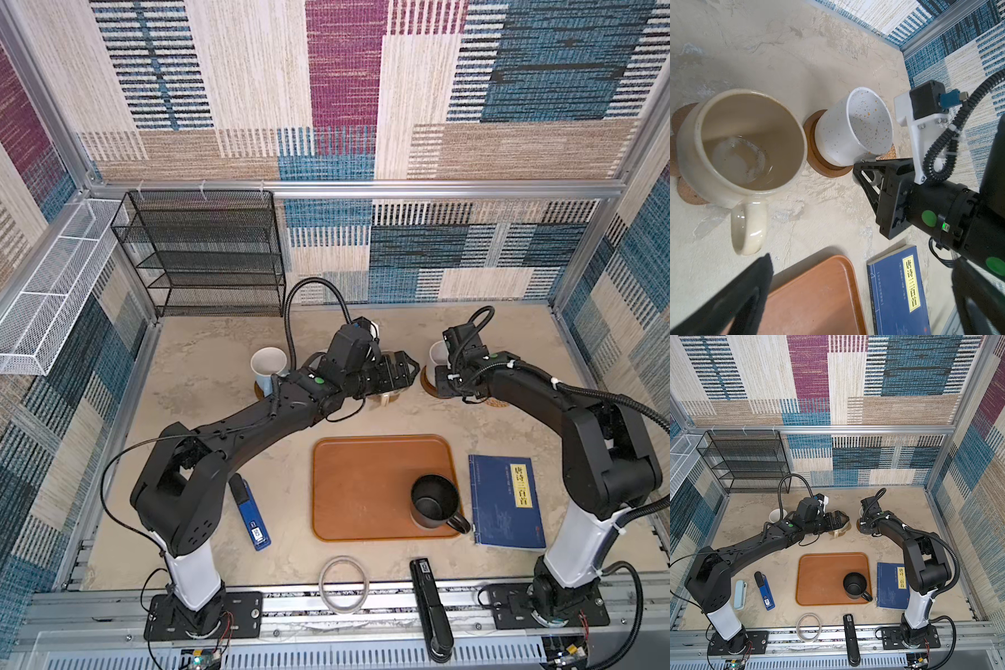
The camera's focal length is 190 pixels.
TCP to the squat beige cup seen at 740,145 along tool axis: 15 centimeters
tool-frame planar gripper move to the squat beige cup seen at 740,145: 14 centimeters to the left, 0 centimeters up
tool tip to the dark brown wooden coaster seen at 818,162: 21 centimeters
